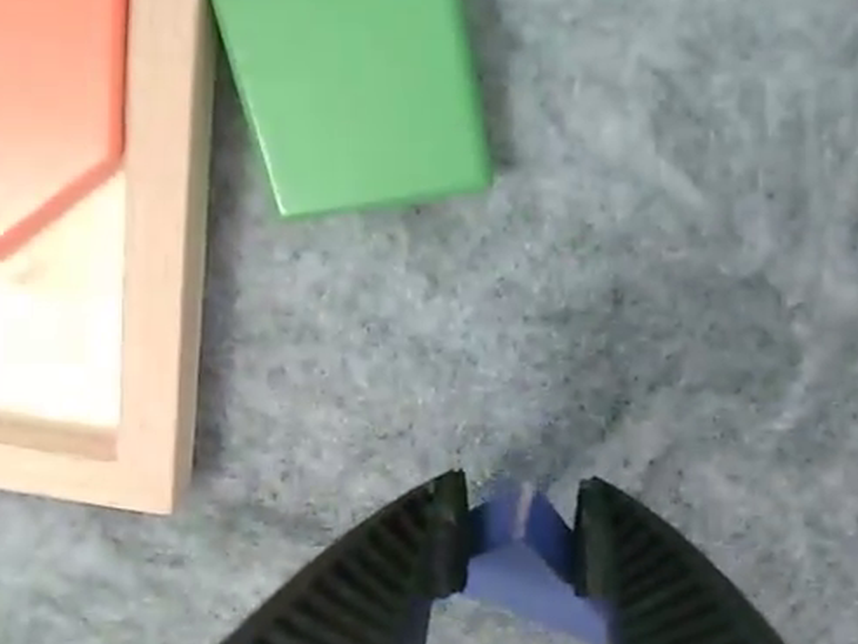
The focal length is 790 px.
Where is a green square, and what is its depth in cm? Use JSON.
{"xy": [350, 80], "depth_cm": 12.0}
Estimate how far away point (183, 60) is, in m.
0.118
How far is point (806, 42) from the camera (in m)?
0.126
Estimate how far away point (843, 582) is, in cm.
16.4
